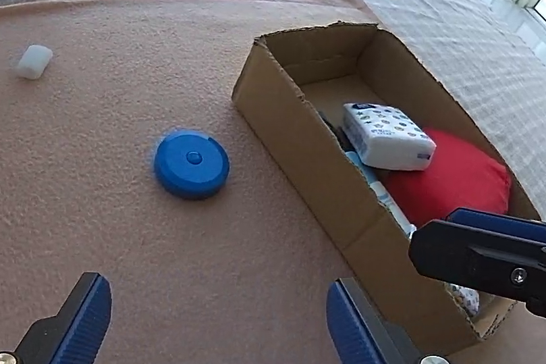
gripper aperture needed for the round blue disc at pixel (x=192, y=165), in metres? 0.049 meters
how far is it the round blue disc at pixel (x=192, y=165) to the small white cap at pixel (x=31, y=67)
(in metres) 0.144 meters
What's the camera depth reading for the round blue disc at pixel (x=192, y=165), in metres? 0.271 meters
